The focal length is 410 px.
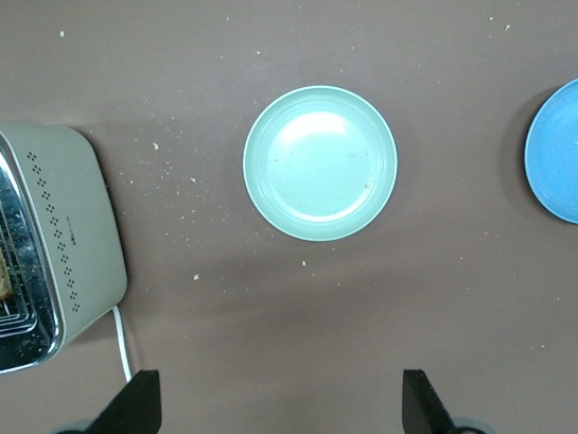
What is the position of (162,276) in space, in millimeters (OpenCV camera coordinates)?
(-175, 83, 579)

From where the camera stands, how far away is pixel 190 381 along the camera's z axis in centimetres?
60.2

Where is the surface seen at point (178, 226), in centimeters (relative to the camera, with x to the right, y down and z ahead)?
(-15.0, 1.3, 56.7)

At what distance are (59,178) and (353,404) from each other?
49.2cm

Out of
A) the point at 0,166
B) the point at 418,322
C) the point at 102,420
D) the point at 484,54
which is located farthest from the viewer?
the point at 418,322

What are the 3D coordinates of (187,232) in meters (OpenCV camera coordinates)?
(-0.138, 0.022, 0.569)

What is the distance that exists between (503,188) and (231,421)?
516mm

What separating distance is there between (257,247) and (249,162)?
117 millimetres

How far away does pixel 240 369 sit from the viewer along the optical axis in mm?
598

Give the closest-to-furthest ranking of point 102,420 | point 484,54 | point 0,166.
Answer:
point 102,420 → point 0,166 → point 484,54

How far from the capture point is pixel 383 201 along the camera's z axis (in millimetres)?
540

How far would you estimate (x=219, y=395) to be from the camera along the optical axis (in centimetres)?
60.4

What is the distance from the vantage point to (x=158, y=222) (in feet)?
1.861

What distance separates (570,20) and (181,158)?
538 mm

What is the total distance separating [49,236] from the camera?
409mm

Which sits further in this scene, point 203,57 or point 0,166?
point 203,57

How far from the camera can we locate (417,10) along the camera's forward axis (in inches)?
20.43

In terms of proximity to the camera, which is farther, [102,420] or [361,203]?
[361,203]

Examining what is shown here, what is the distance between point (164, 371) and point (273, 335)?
6.58 inches

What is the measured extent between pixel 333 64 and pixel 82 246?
1.224 ft

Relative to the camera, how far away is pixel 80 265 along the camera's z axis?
0.452m

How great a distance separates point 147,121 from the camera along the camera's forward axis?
0.547 metres

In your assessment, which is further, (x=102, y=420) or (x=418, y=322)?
(x=418, y=322)
